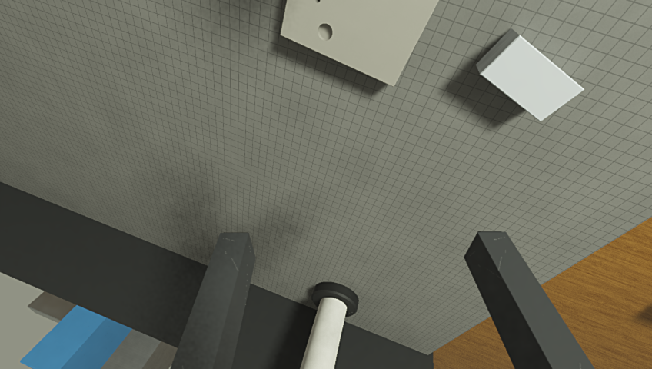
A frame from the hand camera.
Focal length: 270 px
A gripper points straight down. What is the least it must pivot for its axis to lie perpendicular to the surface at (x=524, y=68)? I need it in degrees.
0

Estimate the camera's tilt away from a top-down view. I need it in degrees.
42

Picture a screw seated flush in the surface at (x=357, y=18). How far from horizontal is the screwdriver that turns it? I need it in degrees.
90

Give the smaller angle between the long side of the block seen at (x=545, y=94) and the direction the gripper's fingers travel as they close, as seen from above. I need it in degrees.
30

